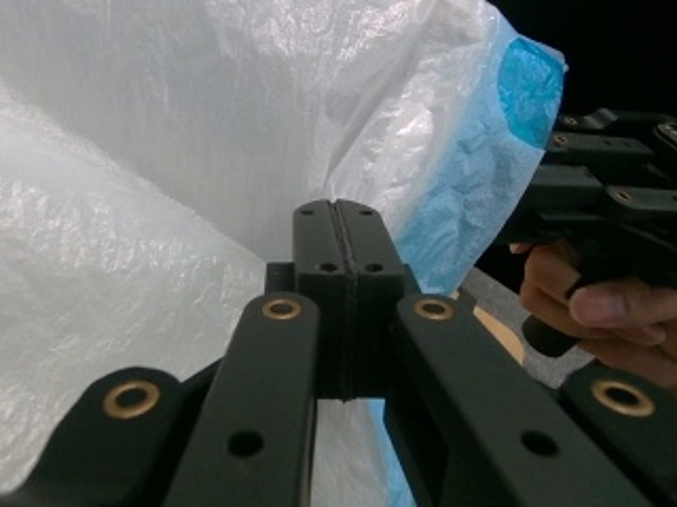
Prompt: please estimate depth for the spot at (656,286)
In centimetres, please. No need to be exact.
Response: Around 17 cm

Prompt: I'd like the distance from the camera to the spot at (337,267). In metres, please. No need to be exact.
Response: Around 0.09 m

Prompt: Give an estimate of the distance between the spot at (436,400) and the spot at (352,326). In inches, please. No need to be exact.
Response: Around 1 in

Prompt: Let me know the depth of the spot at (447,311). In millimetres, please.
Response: Around 77 mm

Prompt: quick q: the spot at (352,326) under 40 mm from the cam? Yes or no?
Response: No

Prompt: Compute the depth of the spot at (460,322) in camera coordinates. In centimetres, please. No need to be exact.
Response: Around 7 cm

